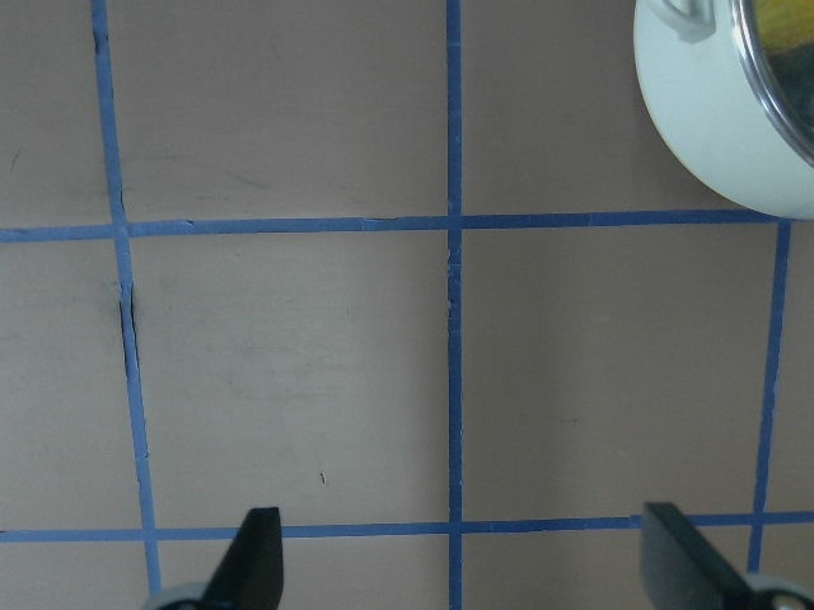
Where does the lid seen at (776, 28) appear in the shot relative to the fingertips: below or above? Above.
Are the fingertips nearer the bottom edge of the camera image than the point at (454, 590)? No.
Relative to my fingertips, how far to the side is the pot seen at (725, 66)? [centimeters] Right: 14 cm.
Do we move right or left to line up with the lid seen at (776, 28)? Right.
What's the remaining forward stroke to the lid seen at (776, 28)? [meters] Approx. 0.18 m.
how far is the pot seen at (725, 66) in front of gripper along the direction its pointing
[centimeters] Approx. 14 cm.
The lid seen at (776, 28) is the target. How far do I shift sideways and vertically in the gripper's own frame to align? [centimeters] Right: 19 cm, then up: 19 cm.
